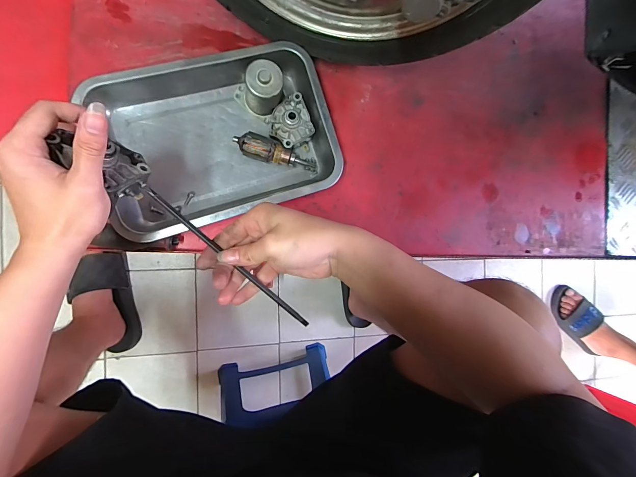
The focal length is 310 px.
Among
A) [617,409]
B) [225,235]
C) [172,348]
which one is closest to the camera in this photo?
[225,235]

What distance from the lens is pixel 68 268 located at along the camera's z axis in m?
0.263

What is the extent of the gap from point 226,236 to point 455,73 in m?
0.465

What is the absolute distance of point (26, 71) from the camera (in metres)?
0.425

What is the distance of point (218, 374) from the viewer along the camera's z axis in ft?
2.497

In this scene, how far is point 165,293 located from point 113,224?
15.95 inches

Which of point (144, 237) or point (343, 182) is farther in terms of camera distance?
point (343, 182)

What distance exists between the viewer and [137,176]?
294 millimetres

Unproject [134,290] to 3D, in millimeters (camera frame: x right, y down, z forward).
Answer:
(-426, 120, 728)

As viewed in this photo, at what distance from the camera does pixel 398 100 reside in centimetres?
51.0

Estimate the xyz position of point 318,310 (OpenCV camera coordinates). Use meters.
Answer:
(0.002, 0.188, 0.818)

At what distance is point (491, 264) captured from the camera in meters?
0.879

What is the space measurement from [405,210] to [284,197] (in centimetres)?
20.6

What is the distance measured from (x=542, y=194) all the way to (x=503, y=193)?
0.074m

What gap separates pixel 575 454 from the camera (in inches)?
8.65

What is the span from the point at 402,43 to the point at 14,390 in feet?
1.733

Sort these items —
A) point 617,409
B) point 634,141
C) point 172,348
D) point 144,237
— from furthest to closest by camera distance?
point 617,409
point 172,348
point 634,141
point 144,237

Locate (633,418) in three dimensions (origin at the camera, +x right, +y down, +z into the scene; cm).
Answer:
(91.6, 52.3, 91.1)

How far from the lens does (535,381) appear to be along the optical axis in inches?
10.23

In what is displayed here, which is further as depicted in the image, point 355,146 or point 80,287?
point 80,287

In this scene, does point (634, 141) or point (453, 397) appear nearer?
point (453, 397)

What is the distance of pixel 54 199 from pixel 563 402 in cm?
43.2

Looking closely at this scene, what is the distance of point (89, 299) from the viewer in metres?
0.627
